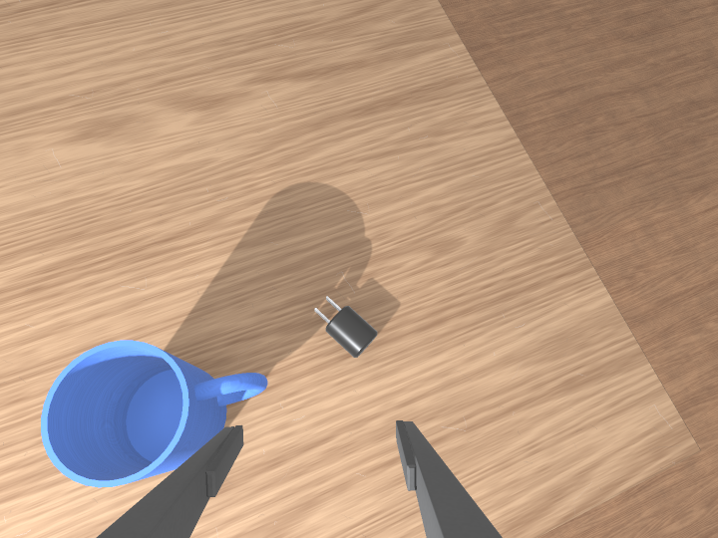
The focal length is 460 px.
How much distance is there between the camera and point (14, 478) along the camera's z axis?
0.31 m

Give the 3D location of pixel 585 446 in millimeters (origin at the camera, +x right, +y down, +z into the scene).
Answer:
(172, 135, 350)

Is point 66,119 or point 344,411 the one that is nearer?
point 344,411

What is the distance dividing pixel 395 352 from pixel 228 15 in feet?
1.20

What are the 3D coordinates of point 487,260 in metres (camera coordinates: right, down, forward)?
(0.109, -0.007, 0.394)

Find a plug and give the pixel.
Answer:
(349,329)

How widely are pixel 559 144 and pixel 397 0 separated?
1.17 m

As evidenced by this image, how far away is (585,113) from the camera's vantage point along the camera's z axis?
60.18 inches

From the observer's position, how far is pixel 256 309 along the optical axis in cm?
36.4

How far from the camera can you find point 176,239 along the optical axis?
0.38m

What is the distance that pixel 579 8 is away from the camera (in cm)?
168.3

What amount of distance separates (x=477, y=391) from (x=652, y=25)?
1.92 metres

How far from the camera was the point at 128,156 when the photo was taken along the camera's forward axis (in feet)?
1.30

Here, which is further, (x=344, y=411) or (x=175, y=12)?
(x=175, y=12)

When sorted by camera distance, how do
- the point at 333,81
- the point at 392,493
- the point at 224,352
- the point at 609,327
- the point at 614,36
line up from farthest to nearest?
the point at 614,36
the point at 333,81
the point at 609,327
the point at 224,352
the point at 392,493

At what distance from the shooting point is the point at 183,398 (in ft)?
0.79

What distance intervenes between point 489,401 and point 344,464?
0.393 ft

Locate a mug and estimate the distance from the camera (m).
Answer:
(135,412), 0.328 m

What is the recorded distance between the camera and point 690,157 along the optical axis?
4.936ft
